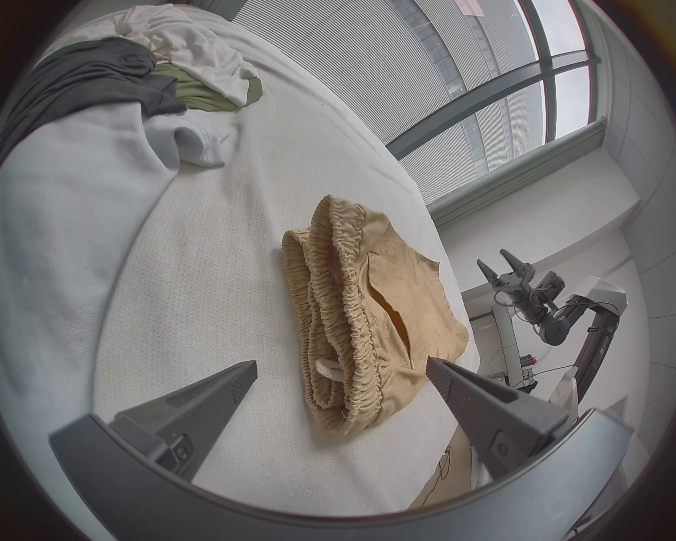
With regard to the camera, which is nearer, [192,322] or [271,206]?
[192,322]

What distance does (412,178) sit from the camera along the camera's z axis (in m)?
1.410

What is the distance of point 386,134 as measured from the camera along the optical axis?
3.731 ft

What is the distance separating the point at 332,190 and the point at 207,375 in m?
0.255

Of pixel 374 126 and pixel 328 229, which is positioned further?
pixel 374 126

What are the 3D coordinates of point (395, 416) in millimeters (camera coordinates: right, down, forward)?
(67, 169, 173)

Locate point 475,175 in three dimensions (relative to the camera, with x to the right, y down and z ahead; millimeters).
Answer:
(1287, -892, 1338)

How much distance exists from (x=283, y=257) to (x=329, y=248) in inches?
1.95

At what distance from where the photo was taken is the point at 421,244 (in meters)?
0.539

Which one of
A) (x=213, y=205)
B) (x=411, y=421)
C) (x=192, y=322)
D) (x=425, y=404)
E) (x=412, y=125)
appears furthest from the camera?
(x=412, y=125)

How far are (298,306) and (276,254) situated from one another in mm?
46

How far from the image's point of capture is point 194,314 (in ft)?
0.284

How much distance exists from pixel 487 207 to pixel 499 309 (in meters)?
1.165

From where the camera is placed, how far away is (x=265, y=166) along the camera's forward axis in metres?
0.169

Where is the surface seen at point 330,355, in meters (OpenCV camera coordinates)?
(-0.005, 0.056, 0.114)

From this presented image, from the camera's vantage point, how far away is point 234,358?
0.307 feet

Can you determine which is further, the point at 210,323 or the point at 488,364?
the point at 488,364

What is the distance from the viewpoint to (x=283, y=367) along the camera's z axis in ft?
0.374

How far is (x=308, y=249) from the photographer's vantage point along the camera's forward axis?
0.383 feet

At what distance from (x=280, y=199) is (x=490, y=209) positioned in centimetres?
221.9

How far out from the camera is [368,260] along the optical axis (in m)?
0.182

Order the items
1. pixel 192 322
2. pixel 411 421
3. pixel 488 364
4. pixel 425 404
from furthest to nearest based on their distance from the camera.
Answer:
pixel 488 364, pixel 425 404, pixel 411 421, pixel 192 322

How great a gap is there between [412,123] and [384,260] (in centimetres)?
144.5
